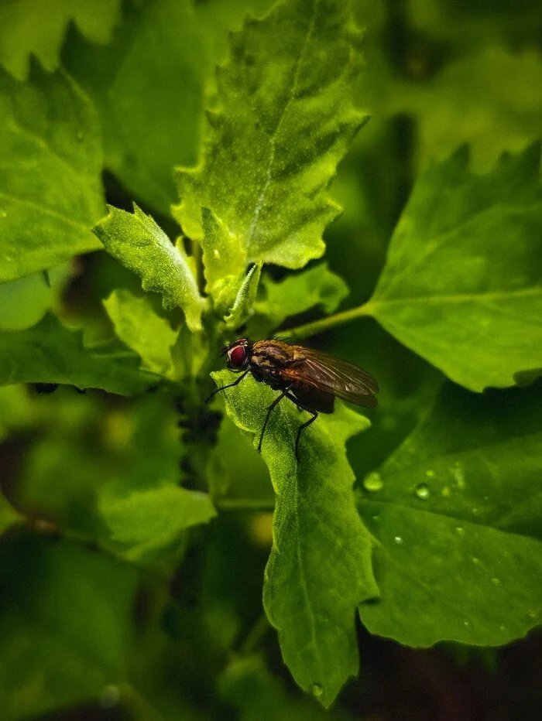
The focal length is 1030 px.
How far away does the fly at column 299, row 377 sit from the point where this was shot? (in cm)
roughly 5.3cm
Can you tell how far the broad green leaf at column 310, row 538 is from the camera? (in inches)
roughly 2.0in
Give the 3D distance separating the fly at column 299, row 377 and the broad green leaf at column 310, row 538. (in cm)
roughly 0.8cm
